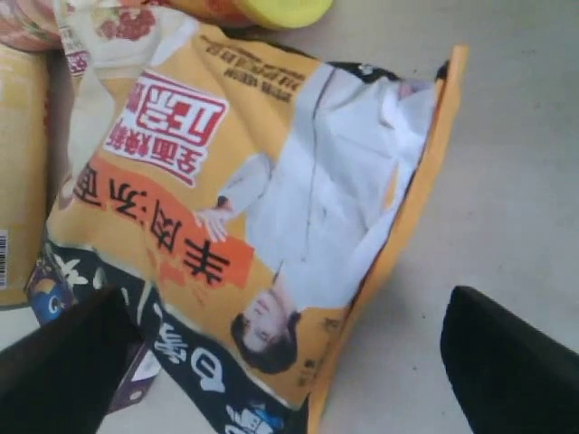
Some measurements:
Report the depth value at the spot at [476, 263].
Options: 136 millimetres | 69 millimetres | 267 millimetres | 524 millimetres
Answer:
136 millimetres
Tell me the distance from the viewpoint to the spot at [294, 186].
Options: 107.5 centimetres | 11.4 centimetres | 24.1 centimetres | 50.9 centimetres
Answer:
11.4 centimetres
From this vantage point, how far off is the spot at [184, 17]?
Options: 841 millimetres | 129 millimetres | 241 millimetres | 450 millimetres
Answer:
129 millimetres
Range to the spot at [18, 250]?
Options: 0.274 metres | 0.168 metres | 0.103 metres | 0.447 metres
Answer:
0.274 metres
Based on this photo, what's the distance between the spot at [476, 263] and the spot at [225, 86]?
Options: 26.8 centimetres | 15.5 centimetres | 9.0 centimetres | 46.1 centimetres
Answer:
9.0 centimetres
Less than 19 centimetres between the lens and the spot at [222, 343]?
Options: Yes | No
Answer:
Yes
